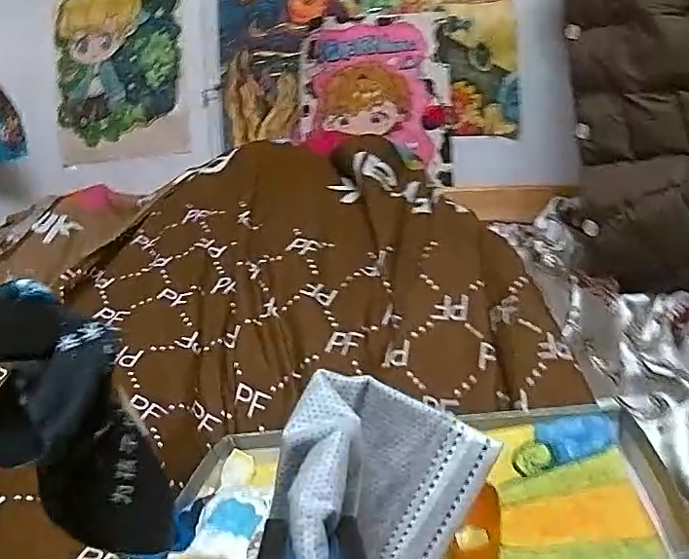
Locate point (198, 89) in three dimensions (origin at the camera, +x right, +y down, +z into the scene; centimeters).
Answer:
(-23.7, -32.0, 116.2)

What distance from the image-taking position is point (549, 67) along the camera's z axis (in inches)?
44.83

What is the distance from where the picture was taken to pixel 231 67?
1.156 m

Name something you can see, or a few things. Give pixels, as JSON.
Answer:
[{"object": "sock", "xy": [94, 450]}, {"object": "grey face mask", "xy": [386, 450]}]

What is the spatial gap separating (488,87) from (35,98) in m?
0.764

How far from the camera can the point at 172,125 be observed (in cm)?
117.0

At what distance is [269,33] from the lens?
1.147 m

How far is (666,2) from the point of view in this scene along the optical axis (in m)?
0.704

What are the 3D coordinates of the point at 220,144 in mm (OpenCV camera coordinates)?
(-200, -225, 1172)

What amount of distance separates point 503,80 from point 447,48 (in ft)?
0.338

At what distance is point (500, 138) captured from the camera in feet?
3.797

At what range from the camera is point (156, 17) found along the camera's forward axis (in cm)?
114.7

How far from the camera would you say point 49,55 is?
115.8 cm
